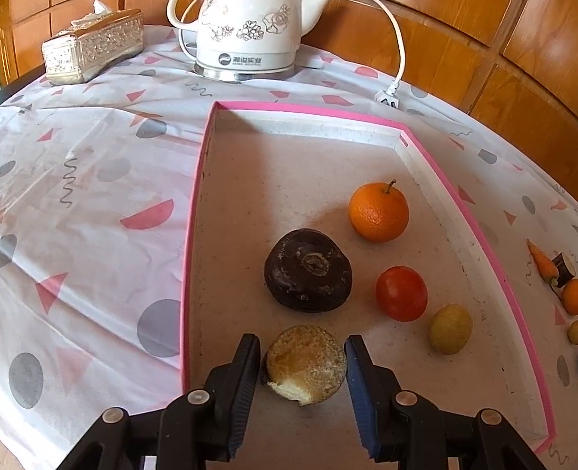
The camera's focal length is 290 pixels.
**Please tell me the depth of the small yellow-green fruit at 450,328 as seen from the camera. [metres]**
about 0.131 m

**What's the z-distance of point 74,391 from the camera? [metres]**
about 0.096 m

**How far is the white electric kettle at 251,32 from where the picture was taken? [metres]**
about 0.298 m

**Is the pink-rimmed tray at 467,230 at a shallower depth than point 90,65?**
yes

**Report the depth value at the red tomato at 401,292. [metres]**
about 0.139 m

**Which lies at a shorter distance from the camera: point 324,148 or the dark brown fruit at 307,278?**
the dark brown fruit at 307,278

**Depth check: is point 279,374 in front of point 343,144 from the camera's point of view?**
yes

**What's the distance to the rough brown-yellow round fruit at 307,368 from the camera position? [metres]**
about 0.101 m

